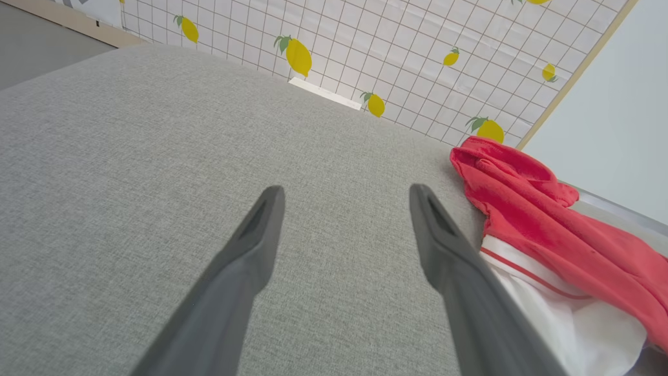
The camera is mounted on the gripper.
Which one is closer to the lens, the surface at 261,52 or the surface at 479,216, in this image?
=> the surface at 479,216
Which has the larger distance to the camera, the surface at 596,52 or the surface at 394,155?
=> The surface at 596,52, I'd say.
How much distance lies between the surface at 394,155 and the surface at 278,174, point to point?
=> The distance is about 142 millimeters.
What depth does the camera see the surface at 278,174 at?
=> Looks like 263 millimeters.
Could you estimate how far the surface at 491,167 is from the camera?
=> Estimated at 313 millimeters.
